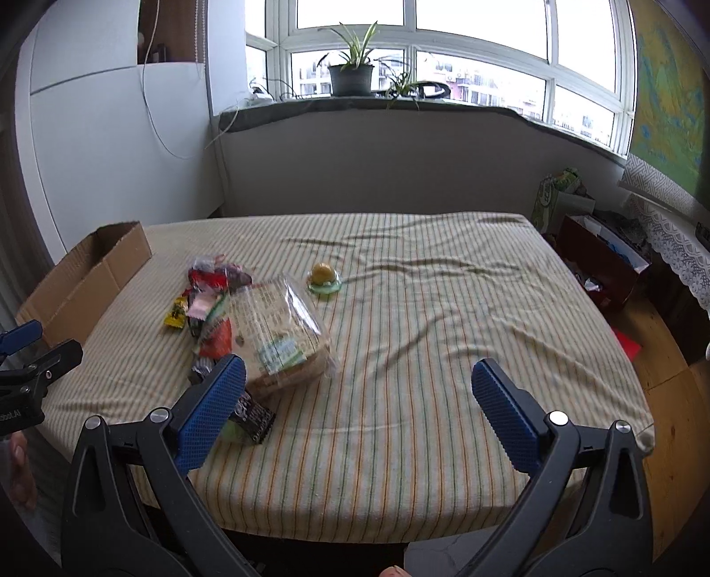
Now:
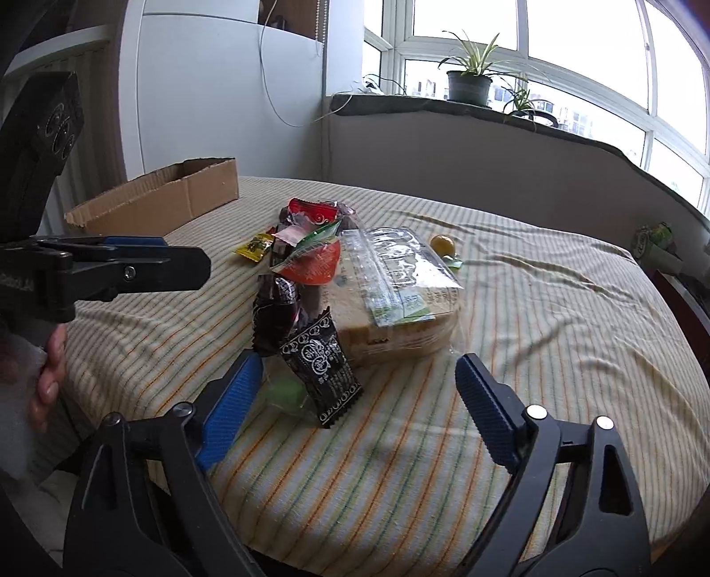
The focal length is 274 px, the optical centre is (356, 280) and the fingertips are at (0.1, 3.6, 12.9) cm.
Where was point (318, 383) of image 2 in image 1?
[243, 421]
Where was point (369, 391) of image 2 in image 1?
[280, 413]
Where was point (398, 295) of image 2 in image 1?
[279, 345]
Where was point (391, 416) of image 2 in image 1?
[296, 428]
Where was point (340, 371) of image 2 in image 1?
[254, 409]
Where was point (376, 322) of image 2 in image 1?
[268, 371]
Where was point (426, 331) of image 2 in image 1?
[303, 369]
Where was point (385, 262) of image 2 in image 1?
[268, 318]
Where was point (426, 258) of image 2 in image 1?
[297, 307]
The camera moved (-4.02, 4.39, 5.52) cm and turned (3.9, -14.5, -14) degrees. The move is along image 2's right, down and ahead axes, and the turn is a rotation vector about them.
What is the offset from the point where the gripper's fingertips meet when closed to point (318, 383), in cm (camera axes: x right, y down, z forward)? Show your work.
In image 1: (243, 421)
Lens distortion: too large to triangulate
Estimated depth ≈ 10.5 cm
Right of the camera ≈ -1.5 cm
Down from the camera ≈ 4.2 cm
Offset = (right, down, depth) - fingertips = (-1.5, 4.2, 10.5) - (0.1, 3.6, 12.9) = (-1.6, 0.6, -2.4) cm
Between the fingers? yes
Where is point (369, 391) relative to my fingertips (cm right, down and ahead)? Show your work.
In image 1: (280, 413)
Lens distortion: too large to triangulate
Estimated depth ≈ 12.6 cm
Right of the camera ≈ 0.6 cm
Down from the camera ≈ 5.4 cm
Offset = (right, down, depth) - fingertips = (0.6, 5.4, 12.6) - (0.1, 3.6, 12.9) = (0.5, 1.8, -0.3) cm
Between the fingers? maybe
